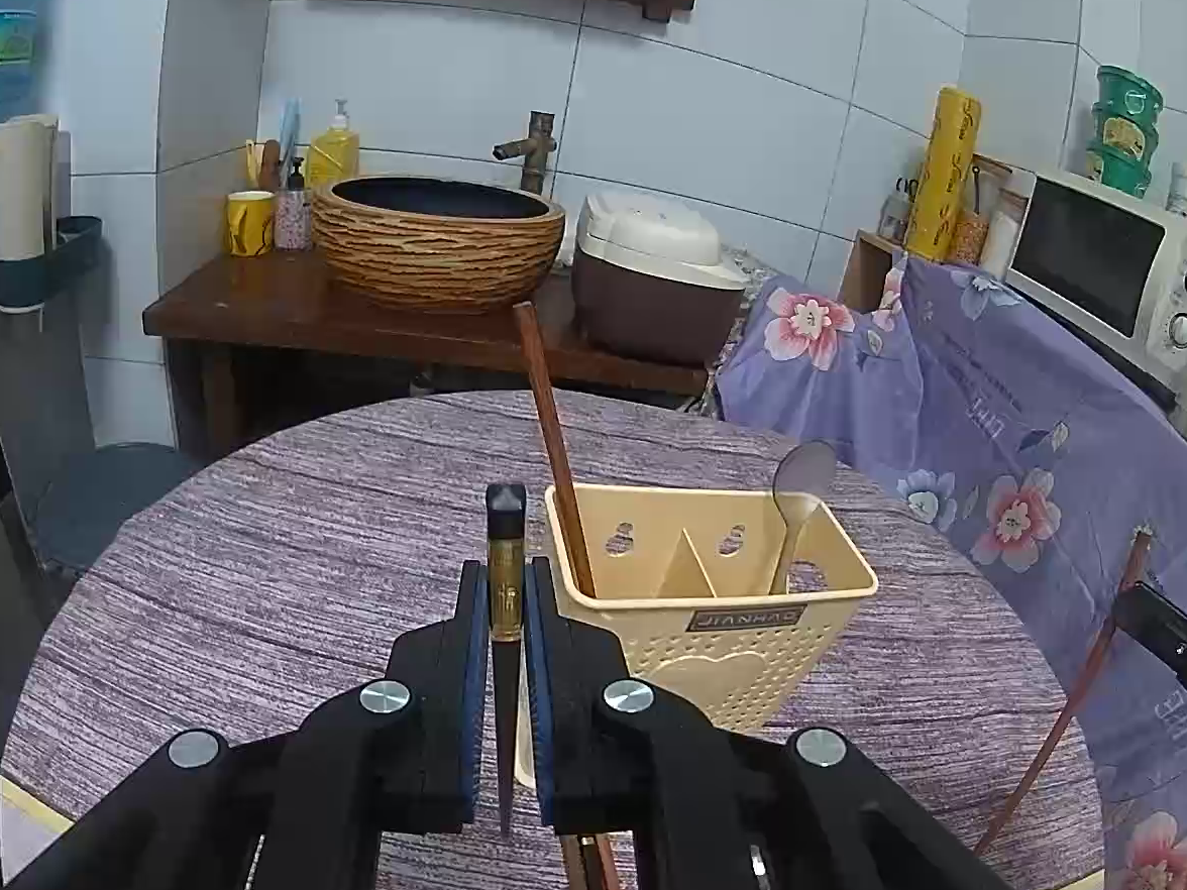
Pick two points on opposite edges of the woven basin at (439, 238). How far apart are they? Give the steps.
Real span ≈ 35.0 cm
Opposite edges: (310, 237), (556, 256)
Span in the image = sqrt((556 - 310)^2 + (256 - 237)^2) = 247 px
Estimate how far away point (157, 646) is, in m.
0.314
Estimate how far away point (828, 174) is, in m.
1.112
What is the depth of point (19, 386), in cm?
65.8
